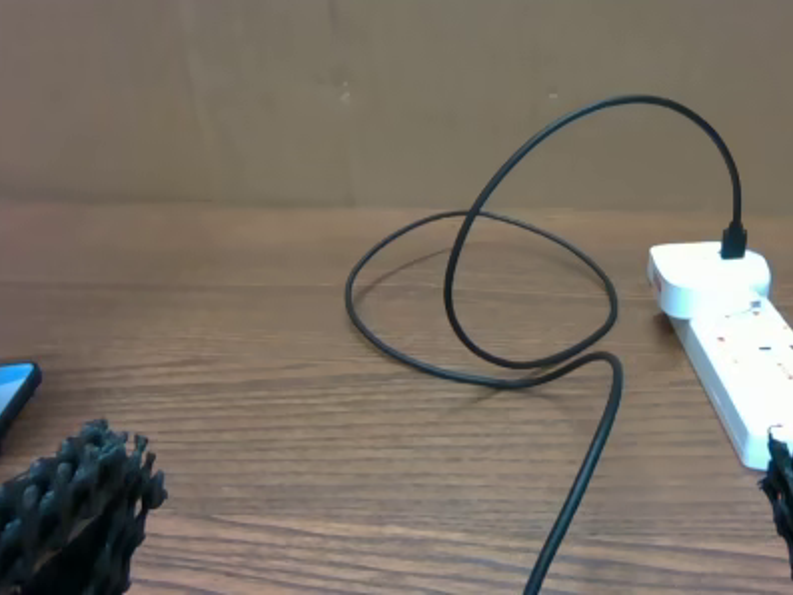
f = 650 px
What's the fingertip-to-target distance if the target is the socket at x=758, y=356, in centimetres? Leave out the unit.
Answer:
32.1
